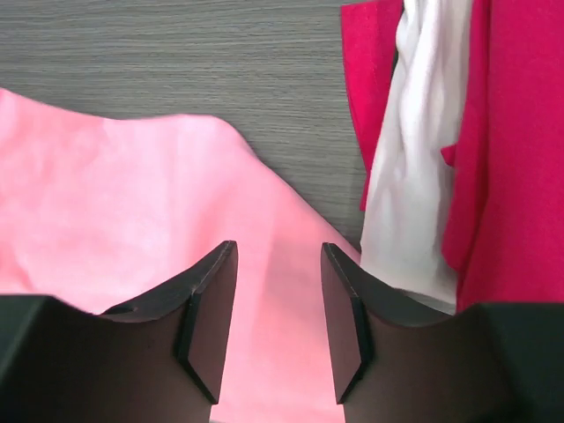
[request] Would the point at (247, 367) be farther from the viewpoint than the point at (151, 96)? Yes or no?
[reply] no
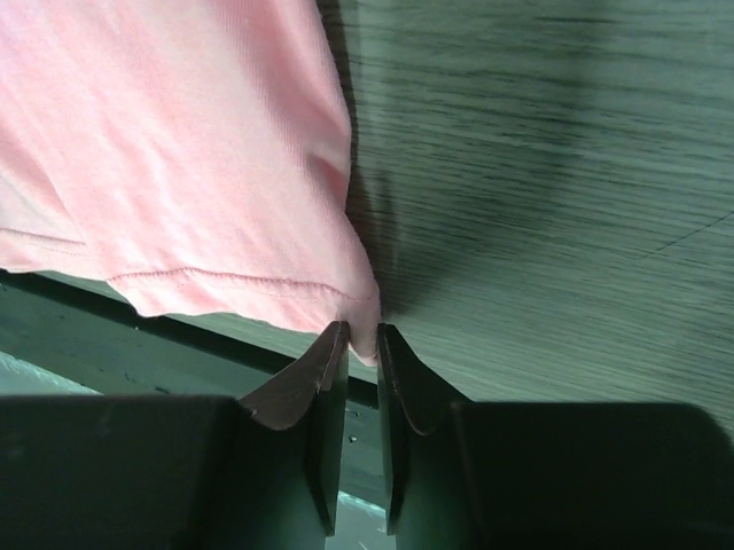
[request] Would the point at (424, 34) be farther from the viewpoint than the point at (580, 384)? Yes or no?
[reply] no
